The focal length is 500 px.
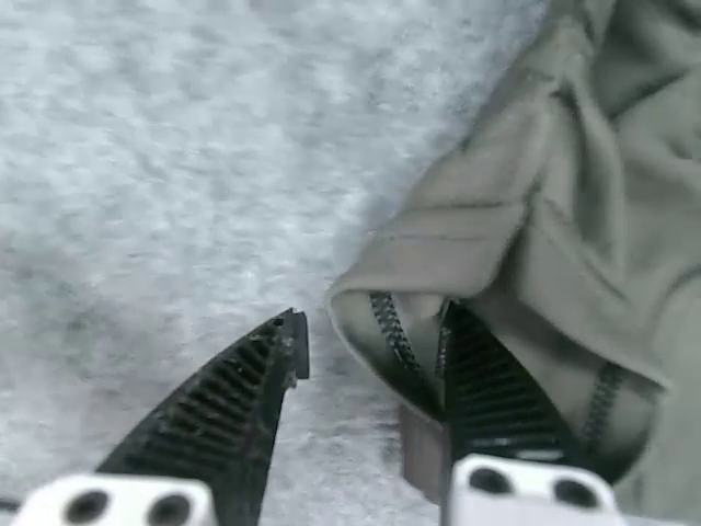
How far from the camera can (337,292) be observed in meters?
0.115

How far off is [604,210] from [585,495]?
6.8 centimetres

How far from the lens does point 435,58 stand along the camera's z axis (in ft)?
0.354

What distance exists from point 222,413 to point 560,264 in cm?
8.1

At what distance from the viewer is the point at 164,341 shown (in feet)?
0.470

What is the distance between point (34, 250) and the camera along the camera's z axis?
0.130 metres

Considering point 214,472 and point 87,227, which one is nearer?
point 214,472

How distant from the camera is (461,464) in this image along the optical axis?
78mm

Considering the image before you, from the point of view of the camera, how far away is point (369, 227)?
0.416 feet

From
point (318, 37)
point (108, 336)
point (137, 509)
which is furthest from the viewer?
point (108, 336)

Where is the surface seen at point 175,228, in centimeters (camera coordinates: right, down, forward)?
(-4.3, -0.7, 12.7)

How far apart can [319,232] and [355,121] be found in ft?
0.098

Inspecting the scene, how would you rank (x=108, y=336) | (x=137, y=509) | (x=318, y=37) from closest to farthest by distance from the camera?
(x=137, y=509), (x=318, y=37), (x=108, y=336)

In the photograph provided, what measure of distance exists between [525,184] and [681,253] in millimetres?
49

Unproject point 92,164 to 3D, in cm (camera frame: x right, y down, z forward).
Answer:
(-6.0, -2.2, 12.0)

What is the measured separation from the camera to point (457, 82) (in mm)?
110

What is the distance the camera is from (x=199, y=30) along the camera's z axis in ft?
0.348

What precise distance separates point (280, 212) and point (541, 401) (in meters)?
0.072

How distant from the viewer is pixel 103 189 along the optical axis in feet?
0.403

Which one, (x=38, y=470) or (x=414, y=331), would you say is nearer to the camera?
(x=414, y=331)

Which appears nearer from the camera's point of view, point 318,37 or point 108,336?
point 318,37

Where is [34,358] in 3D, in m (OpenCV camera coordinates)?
(-0.090, 0.030, 0.145)

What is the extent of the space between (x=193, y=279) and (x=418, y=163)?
0.067 m
